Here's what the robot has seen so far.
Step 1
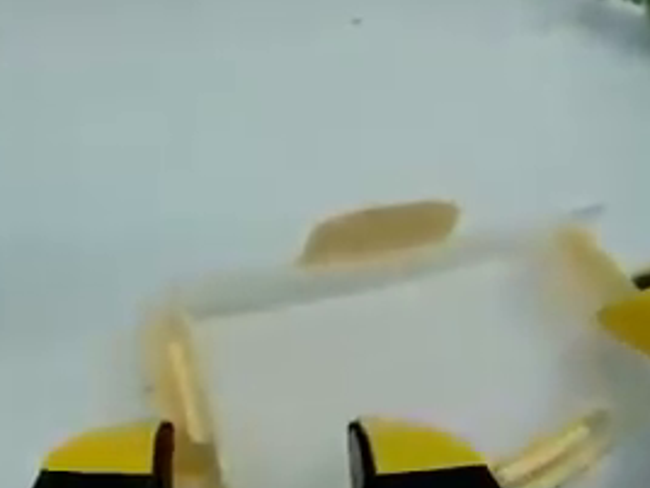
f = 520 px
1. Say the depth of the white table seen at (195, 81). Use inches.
12.5 in
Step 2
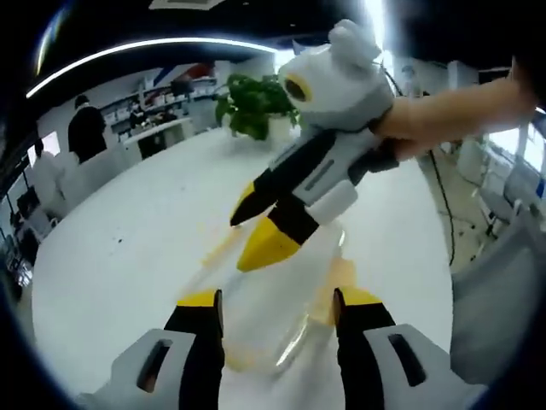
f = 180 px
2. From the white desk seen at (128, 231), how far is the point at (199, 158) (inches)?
16.0 in
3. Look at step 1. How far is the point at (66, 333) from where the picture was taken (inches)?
6.4 in
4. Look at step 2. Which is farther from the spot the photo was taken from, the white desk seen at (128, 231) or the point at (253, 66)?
the point at (253, 66)
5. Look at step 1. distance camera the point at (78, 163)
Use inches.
9.3 in
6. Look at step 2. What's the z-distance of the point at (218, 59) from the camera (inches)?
117.6 in
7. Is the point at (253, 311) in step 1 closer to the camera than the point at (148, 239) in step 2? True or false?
true
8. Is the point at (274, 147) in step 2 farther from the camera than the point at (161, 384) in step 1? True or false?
true
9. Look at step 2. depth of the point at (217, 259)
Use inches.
9.9 in
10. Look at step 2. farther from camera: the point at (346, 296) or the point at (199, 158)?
the point at (199, 158)
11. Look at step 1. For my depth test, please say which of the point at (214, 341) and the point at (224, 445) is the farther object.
the point at (214, 341)
